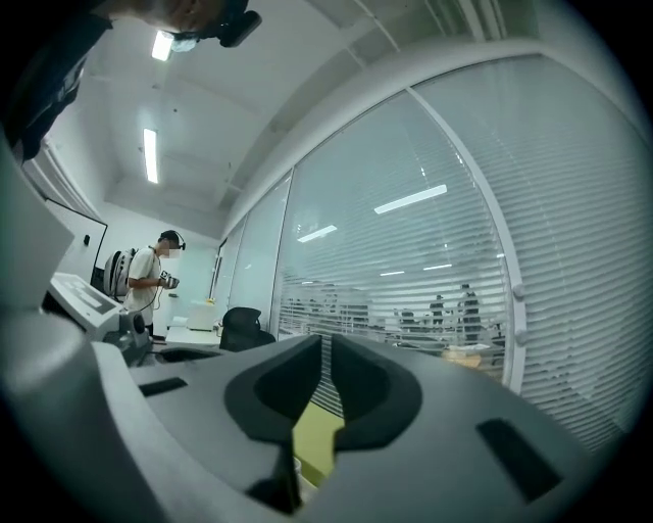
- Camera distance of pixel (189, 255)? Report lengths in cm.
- 263 centimetres
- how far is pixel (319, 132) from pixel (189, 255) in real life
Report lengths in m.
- 3.42 metres
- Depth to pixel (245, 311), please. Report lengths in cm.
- 88 centimetres
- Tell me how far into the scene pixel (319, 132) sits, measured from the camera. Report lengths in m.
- 1.10 metres
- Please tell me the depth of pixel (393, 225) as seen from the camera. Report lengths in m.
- 0.52 metres
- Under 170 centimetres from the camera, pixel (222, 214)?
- no
